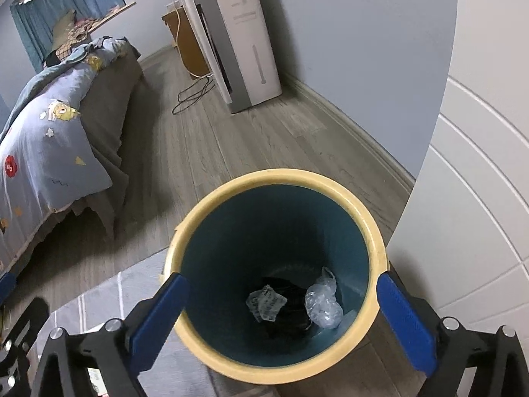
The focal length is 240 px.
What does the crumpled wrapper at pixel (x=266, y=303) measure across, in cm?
6.8 centimeters
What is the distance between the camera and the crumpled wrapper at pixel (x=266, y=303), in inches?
17.3 inches
